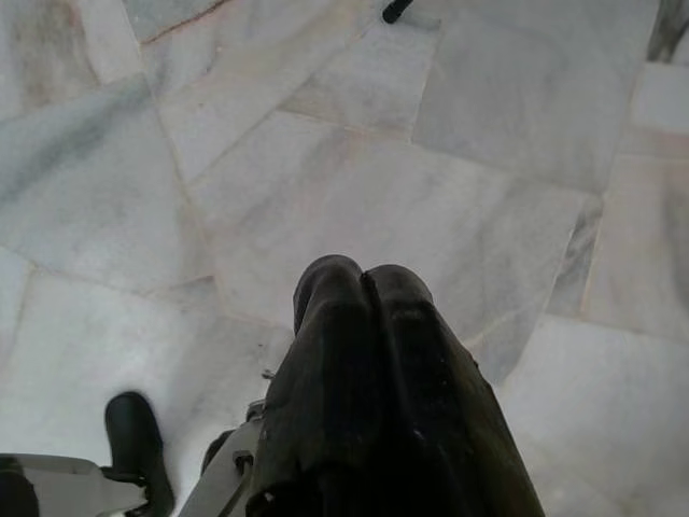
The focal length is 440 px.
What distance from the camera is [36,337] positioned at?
2.123 feet

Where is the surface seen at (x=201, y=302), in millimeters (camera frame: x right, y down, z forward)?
(-209, 77, 651)

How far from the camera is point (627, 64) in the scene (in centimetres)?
69.3

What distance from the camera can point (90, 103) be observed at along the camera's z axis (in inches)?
26.21

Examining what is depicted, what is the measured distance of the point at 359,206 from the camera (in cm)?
66.6

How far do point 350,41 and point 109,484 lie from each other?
2.236 ft

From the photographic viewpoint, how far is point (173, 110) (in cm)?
66.8

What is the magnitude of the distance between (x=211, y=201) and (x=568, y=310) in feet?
1.888

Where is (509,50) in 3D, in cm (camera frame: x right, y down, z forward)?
(27.3, -32.2, 68.6)

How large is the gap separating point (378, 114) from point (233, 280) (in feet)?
1.120

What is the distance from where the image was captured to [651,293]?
2.174 feet

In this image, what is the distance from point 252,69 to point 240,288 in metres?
0.341

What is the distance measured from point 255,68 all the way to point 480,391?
0.694 m

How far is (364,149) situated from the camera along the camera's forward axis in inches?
26.44

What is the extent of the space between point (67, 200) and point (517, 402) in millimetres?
752

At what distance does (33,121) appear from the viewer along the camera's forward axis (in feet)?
2.181

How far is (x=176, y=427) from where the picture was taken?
0.638m

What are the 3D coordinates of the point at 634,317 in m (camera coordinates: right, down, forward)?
(0.457, 0.103, 0.660)
